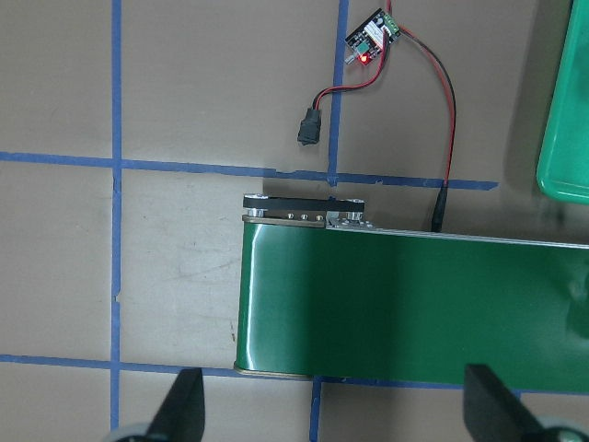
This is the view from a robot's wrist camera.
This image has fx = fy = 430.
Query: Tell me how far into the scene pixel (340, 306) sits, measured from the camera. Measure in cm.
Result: Roughly 41.6 cm.
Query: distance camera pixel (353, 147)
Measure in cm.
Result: About 46.8 cm.
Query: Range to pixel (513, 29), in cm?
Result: Maybe 45.0 cm.
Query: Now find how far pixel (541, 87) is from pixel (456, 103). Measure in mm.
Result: Close to 93 mm.
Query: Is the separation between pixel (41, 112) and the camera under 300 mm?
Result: No.
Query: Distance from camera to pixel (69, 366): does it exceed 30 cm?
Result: Yes.
